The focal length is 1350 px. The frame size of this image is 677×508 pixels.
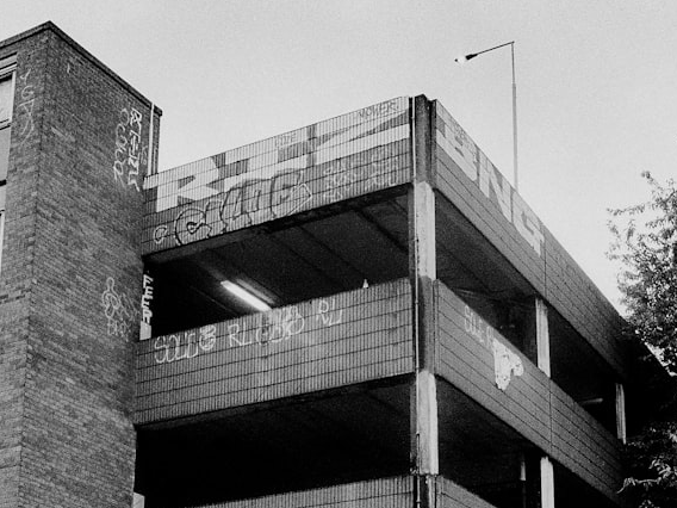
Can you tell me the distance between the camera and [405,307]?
54.9 ft

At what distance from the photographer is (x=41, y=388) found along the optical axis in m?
16.8

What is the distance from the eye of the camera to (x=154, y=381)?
18.5 meters

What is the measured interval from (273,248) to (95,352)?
3.16 metres

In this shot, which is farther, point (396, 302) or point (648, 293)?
point (648, 293)

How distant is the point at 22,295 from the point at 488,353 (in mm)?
6175

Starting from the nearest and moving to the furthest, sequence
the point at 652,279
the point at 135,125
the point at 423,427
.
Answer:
the point at 423,427
the point at 135,125
the point at 652,279

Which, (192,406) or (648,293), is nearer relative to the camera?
(192,406)

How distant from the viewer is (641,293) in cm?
2337

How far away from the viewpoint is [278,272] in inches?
813

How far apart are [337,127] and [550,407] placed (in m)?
5.43

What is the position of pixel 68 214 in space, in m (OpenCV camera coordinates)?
(-3.63, -0.54, 18.01)

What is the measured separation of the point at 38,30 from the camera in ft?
60.6

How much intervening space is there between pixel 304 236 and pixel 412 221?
8.41 ft

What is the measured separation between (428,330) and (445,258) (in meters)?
3.62

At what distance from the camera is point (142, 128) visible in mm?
19791

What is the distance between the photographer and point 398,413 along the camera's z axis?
19382mm

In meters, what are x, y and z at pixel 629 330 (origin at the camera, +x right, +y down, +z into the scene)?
(5.10, 1.35, 24.12)

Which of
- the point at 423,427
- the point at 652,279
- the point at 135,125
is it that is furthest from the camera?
the point at 652,279

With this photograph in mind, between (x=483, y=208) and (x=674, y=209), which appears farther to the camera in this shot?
(x=674, y=209)

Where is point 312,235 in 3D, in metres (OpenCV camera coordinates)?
(-0.36, -0.26, 19.17)

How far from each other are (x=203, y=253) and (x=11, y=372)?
3.69 meters

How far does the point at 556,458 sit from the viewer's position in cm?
2011
